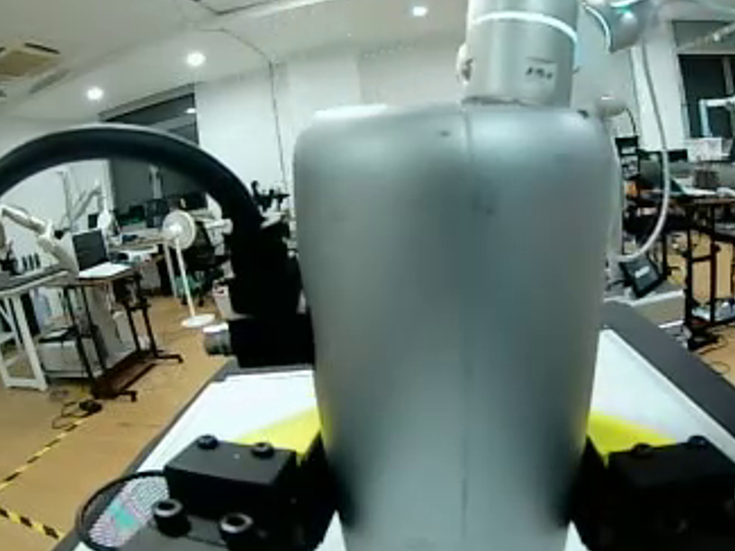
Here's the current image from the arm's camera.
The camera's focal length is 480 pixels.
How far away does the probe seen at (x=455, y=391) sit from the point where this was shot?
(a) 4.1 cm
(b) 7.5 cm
(b) 7.5 cm
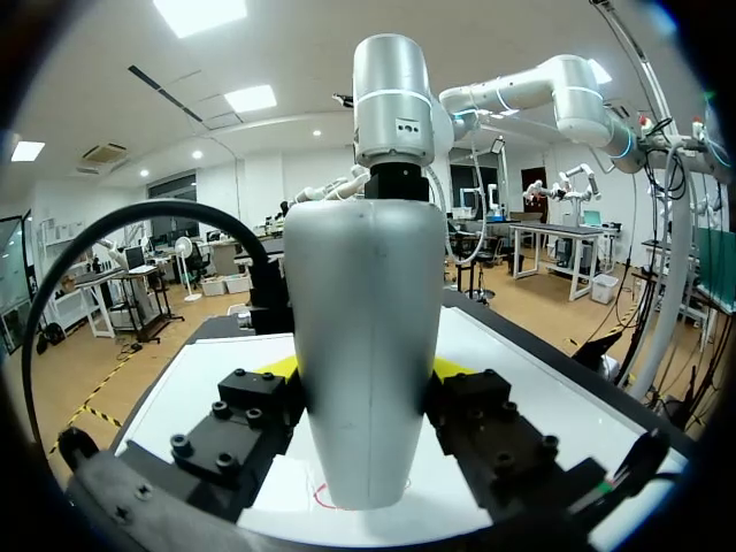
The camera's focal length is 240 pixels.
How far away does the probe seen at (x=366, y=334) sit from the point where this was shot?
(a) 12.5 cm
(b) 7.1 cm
(b) 7.1 cm
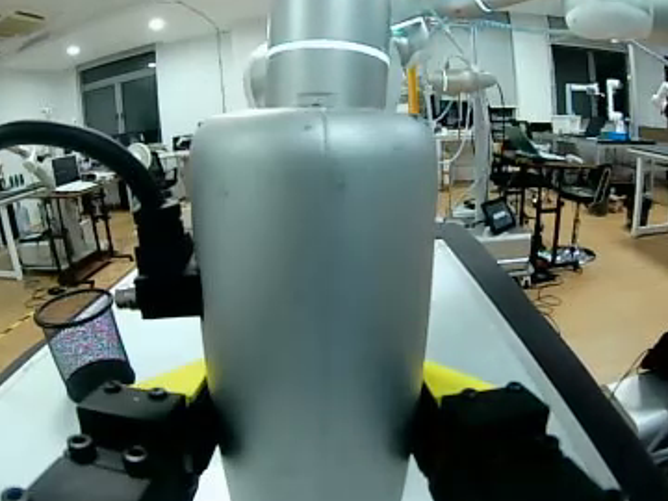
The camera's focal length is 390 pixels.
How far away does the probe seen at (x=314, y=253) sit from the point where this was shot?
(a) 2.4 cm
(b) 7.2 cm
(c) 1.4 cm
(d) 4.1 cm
(b) 7.2 cm
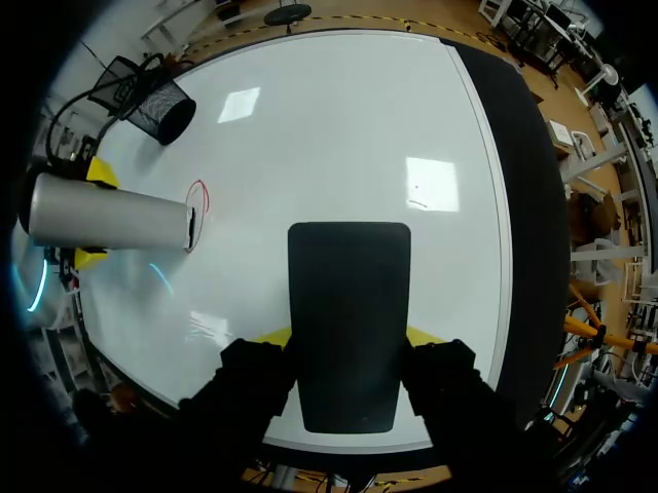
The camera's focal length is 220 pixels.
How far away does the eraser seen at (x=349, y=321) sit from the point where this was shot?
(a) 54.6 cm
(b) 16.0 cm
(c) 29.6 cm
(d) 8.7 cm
(d) 8.7 cm
